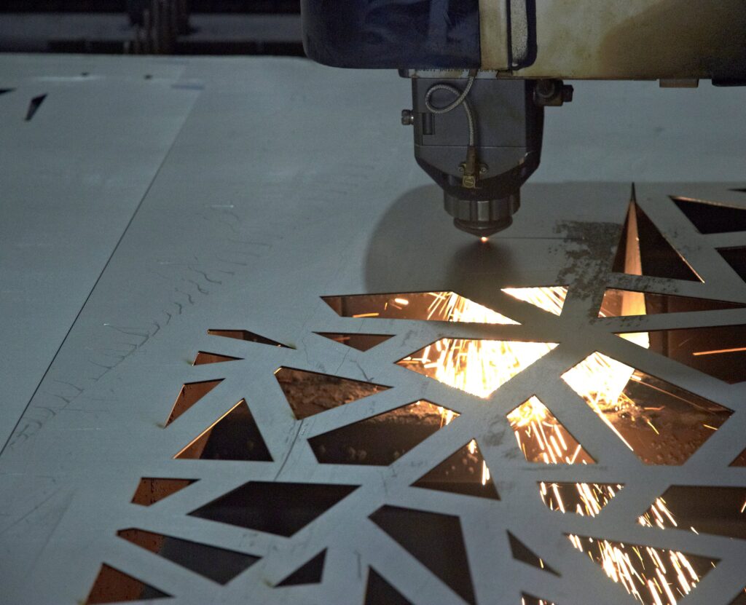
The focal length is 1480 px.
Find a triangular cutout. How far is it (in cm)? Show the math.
Pixel: (415, 308)
Opposite edges: (324, 301), (519, 324)
Apparent size = sqrt((519 - 324)^2 + (324 - 301)^2) = 196 px
Actual size ≈ 16.5 cm
Distance from the camera = focal length * actual size / apparent size = 1480 * 16.5 / 196 = 124.6 cm
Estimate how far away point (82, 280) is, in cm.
128.8
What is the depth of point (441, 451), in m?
1.076
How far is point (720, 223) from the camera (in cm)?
134.8
